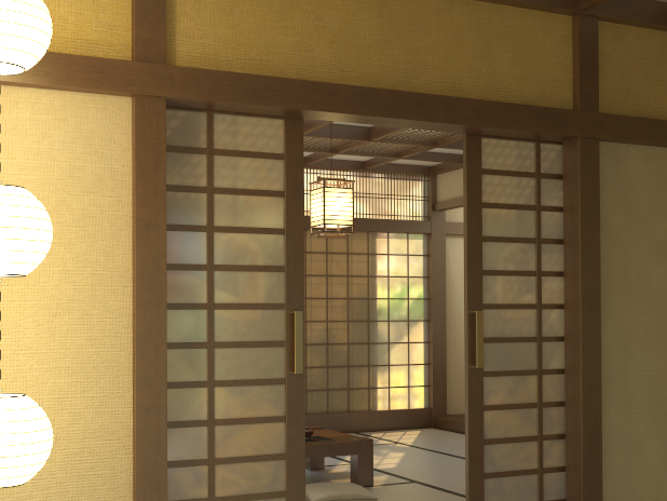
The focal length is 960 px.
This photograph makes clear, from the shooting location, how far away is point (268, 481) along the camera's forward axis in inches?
178

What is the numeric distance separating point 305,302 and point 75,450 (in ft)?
21.0

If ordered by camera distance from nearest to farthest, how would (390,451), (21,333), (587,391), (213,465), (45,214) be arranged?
(45,214) → (21,333) → (213,465) → (587,391) → (390,451)

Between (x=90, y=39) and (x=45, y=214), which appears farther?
(x=90, y=39)

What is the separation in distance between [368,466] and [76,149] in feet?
12.5

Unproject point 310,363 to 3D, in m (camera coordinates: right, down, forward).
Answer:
(-0.25, 1.22, 10.32)

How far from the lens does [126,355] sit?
413 centimetres

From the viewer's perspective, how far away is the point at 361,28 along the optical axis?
4.74 m

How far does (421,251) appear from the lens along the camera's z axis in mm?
11016

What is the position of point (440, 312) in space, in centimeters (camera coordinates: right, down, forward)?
(123, 71, 1096)

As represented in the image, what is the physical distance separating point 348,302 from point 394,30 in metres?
5.98

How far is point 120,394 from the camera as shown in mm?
4110

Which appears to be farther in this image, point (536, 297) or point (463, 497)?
point (463, 497)

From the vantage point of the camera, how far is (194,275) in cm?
443

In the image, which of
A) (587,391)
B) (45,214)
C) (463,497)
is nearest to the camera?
(45,214)

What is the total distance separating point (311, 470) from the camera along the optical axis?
25.5 feet

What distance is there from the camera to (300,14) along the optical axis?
15.1 feet

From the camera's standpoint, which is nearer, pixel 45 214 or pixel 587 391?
pixel 45 214

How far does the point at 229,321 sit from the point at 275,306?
244 mm

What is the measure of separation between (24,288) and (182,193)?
86 cm

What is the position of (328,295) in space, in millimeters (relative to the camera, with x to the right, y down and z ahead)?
(-53, 493, 10472)

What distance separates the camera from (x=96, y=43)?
164 inches

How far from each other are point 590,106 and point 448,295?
5990 mm
